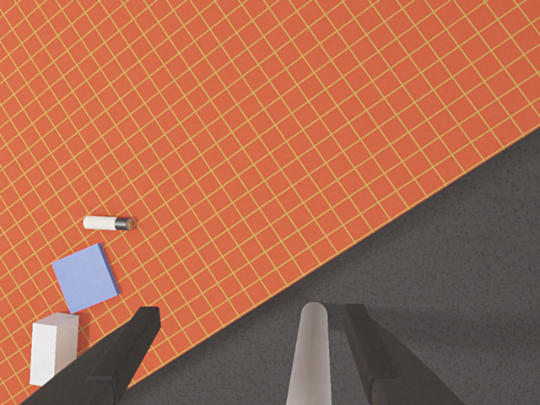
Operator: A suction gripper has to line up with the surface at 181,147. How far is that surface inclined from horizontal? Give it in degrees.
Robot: 0 deg.
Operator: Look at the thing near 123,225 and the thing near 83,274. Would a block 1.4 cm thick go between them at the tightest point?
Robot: Yep.
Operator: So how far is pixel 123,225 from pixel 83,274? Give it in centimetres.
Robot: 10.1 cm.
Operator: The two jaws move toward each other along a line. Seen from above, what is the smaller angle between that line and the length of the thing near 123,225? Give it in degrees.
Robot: 3 deg.
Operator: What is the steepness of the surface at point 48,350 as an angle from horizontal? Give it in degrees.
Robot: 0 deg.
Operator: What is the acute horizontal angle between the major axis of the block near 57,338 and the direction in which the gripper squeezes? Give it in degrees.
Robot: 85 deg.
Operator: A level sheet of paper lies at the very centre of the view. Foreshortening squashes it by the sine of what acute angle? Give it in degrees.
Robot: 82 deg.
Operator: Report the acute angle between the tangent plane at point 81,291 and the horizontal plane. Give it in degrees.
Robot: 0 deg.
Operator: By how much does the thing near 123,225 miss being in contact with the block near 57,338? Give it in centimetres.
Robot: 13.2 cm.
